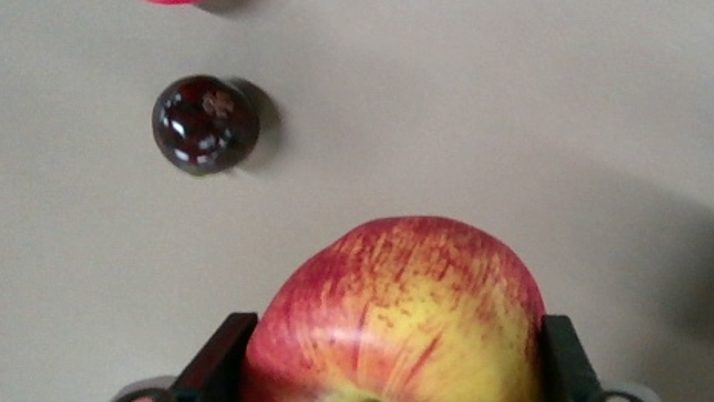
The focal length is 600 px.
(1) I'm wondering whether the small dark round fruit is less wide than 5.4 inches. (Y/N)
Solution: Y
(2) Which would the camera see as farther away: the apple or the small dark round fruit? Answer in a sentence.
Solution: Of the apple and the small dark round fruit, the one sitting further away is the small dark round fruit.
